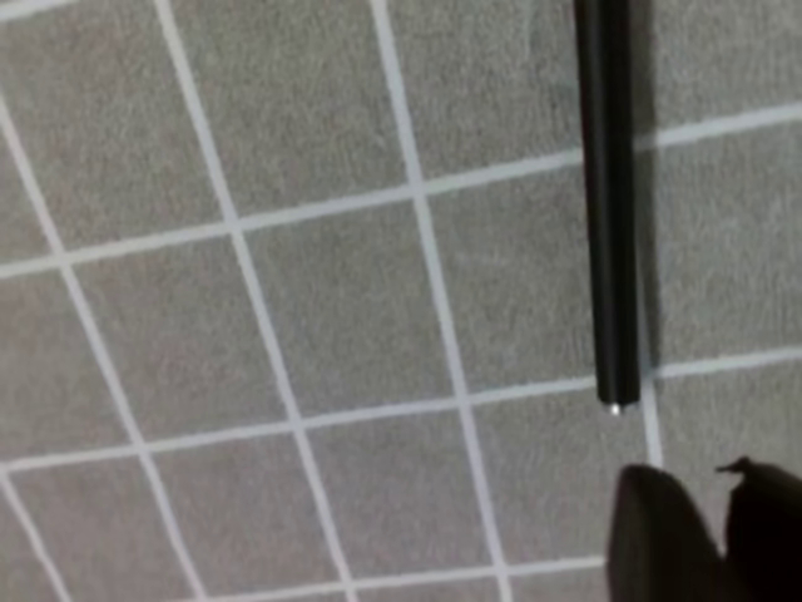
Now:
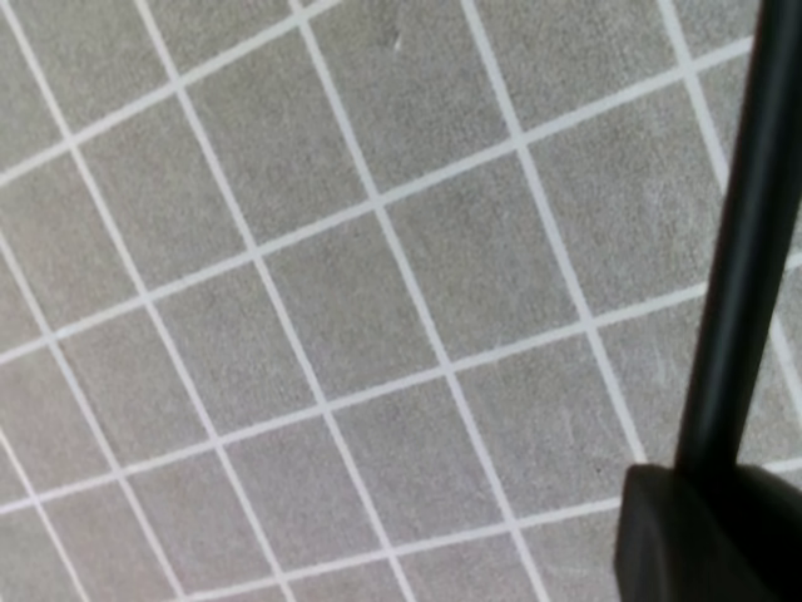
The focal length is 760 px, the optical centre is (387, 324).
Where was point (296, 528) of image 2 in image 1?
[92, 180]
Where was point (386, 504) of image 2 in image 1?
[237, 146]
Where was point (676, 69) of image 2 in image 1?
out of view
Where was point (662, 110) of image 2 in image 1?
out of view
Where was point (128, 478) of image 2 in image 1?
out of view
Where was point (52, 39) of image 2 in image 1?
out of view
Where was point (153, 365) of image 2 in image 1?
out of view
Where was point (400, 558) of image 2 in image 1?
[250, 232]
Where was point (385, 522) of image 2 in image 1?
[232, 175]
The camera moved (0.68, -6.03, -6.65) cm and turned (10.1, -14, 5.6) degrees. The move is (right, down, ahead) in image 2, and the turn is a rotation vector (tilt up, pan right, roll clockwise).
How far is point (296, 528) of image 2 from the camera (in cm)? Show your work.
Match in image 1: (92, 180)
Lens distortion: small
With the camera's turn undone = (92, 180) rotated by (-10.1, 14, -5.6) degrees = (288, 339)
Disparity in y = 339 - 528 = -189 px
Pixels from centre = 339 - 324 = 15 px
Depth = (focal length × move down - pixels from centre × move ahead) / disparity = (760 × (-6.03) - 15 × (-6.65)) / (-189) = (-4582.8 - (-99.75)) / (-189) = -4483.05 / (-189) = 23.7 cm
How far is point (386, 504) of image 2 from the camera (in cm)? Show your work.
Match in image 1: (237, 146)
Lens distortion: small
With the camera's turn undone = (237, 146) rotated by (-10.1, 14, -5.6) degrees = (417, 291)
Disparity in y = 291 - 504 = -213 px
Pixels from centre = 291 - 324 = -33 px
Depth = (focal length × move down - pixels from centre × move ahead) / disparity = (760 × (-6.03) - (-33) × (-6.65)) / (-213) = (-4582.8 - 219.45) / (-213) = -4802.25 / (-213) = 22.5 cm
